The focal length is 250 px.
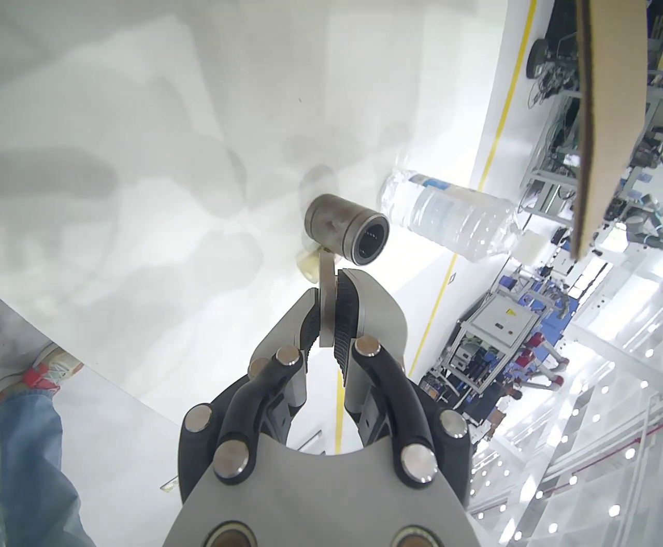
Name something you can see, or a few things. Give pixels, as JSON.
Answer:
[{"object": "metal cylinder", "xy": [346, 228]}, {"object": "clear water bottle", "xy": [445, 214]}]

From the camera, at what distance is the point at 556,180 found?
8.344ft

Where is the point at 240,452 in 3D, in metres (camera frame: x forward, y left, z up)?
(0.063, 0.021, -0.043)

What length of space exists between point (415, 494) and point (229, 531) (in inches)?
1.66

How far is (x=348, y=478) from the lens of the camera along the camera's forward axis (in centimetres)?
6.0

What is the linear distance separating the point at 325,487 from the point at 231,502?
21mm

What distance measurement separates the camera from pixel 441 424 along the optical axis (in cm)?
7.5

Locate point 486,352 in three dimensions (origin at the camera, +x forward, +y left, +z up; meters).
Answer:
(4.150, -2.701, -1.207)

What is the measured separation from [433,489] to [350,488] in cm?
2.0

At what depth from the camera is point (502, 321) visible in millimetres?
3921

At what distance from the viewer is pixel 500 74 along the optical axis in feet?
4.679

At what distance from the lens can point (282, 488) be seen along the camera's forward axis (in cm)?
5.9

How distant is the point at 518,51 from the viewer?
1.451 metres

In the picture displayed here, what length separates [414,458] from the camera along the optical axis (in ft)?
0.201
